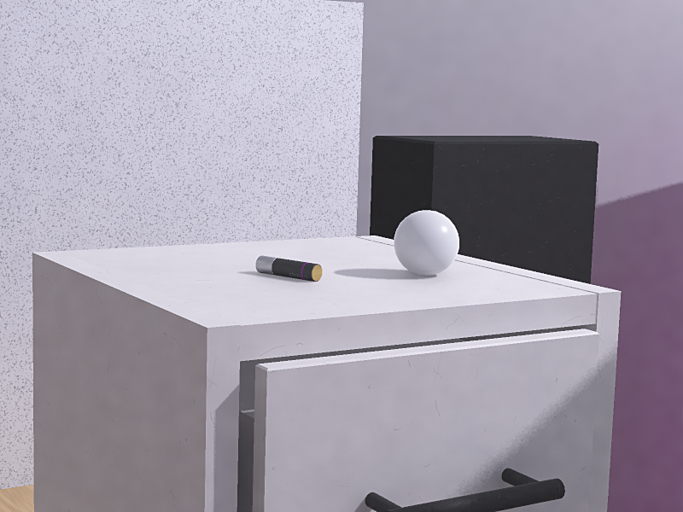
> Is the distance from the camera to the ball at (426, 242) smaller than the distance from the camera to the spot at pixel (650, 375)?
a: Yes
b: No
a
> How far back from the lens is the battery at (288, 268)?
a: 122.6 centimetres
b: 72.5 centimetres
b
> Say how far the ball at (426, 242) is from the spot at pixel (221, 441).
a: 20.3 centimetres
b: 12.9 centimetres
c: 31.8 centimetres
a
